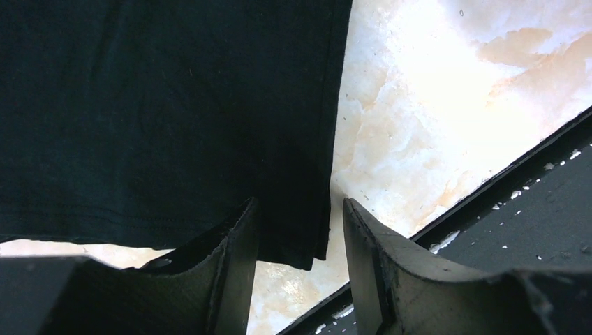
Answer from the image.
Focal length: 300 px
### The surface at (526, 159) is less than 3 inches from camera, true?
no

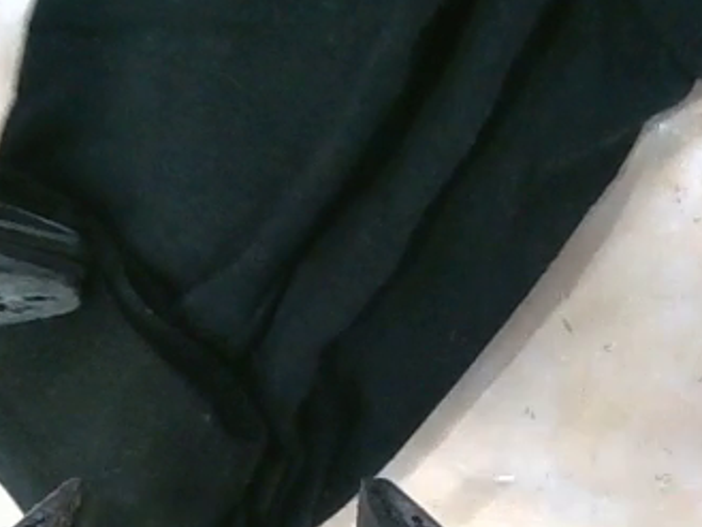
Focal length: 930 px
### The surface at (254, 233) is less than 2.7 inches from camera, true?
no

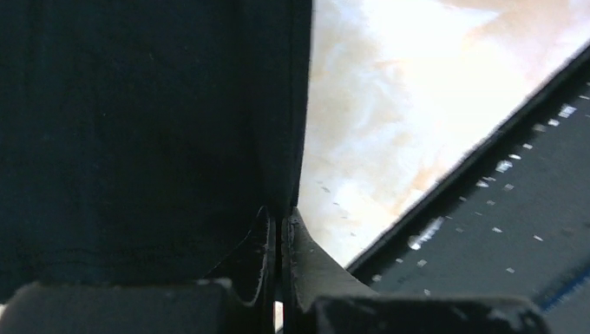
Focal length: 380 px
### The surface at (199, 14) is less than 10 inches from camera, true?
yes

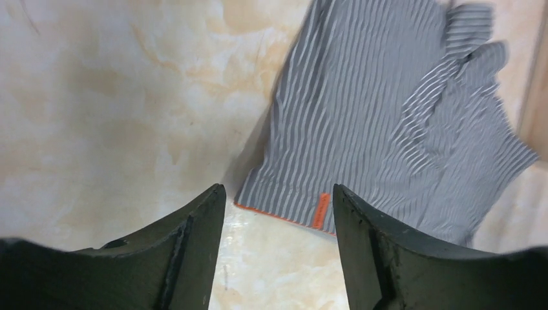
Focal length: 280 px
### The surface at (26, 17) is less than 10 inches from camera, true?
yes

